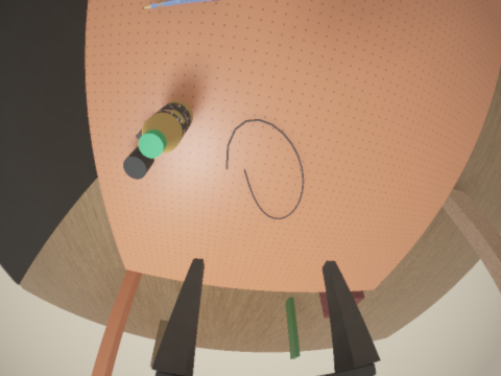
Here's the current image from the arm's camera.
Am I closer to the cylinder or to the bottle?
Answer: the bottle
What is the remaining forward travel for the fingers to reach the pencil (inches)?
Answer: around 10.1 in
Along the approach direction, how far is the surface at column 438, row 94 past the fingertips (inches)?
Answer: around 10.1 in
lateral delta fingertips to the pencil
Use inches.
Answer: left by 4.3 in
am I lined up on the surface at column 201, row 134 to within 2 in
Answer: no
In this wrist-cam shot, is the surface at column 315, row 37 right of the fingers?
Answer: yes
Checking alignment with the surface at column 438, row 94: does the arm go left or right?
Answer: right
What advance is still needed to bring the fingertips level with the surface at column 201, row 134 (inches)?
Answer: around 9.8 in
